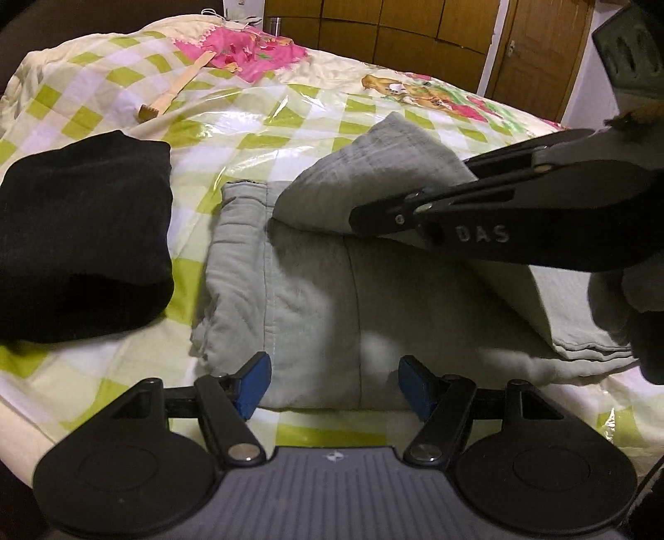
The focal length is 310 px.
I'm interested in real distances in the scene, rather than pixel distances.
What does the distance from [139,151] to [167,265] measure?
6.95 inches

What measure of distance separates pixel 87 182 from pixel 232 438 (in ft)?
0.835

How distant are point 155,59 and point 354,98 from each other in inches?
15.91

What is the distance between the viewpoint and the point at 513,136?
0.563 m

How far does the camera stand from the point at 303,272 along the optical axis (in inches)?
7.59

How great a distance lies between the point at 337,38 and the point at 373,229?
2.390 m

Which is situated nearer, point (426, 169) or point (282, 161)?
point (426, 169)

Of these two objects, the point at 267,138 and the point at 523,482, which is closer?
the point at 523,482

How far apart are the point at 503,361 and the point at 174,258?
242mm

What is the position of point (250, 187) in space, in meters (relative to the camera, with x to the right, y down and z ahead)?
(-0.068, -0.081, 0.236)

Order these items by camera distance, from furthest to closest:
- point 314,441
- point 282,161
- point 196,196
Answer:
point 282,161
point 196,196
point 314,441

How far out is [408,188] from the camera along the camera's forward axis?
14.5 cm

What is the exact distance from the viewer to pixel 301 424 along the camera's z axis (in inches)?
5.61

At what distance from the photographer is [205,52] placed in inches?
21.68

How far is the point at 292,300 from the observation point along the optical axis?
17.8 cm

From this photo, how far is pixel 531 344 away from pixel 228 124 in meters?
0.416

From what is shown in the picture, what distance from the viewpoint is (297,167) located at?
30.7cm

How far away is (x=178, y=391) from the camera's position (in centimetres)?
9.1

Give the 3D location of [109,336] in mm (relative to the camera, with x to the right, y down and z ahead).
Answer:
(-147, 33, 163)

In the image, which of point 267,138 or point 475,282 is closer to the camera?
point 475,282

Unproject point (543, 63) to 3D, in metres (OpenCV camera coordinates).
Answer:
(2.033, -2.156, 1.849)

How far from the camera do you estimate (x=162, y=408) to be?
0.244 feet

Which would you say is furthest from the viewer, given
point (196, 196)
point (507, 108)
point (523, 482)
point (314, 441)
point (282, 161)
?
point (507, 108)
